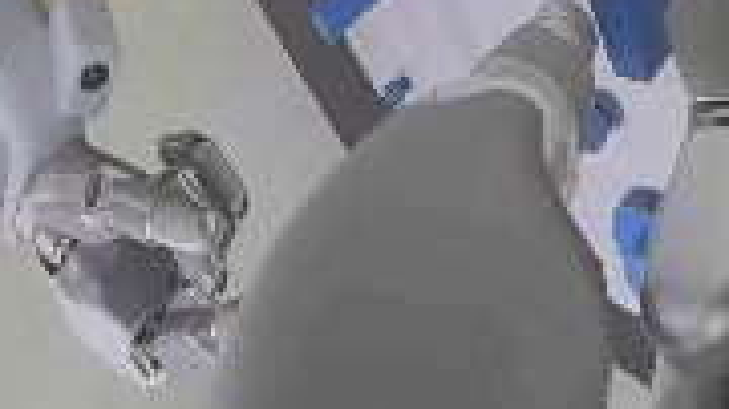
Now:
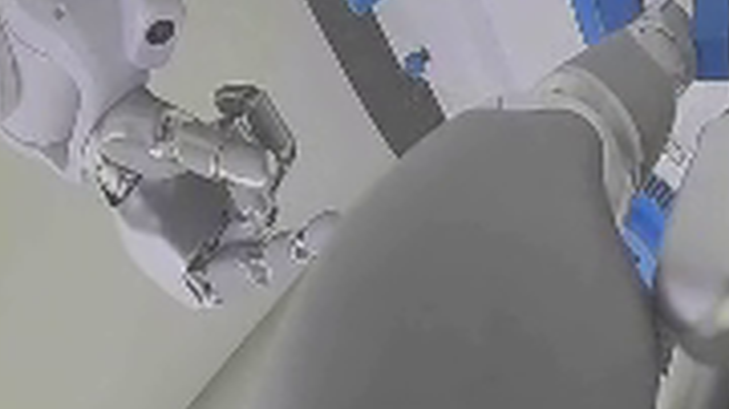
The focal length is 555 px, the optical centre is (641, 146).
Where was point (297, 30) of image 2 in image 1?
[266, 63]
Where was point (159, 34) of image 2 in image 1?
[94, 79]
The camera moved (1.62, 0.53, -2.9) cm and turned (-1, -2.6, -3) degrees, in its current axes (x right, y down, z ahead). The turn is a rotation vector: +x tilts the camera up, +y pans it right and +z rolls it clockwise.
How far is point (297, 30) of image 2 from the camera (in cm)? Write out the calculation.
Same point in image 1: (266, 63)
Lens distortion: too large to triangulate
Depth ≈ 136.2 cm
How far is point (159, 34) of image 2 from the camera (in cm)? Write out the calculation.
Same point in image 1: (94, 79)
Lens distortion: too large to triangulate
Depth ≈ 23.2 cm
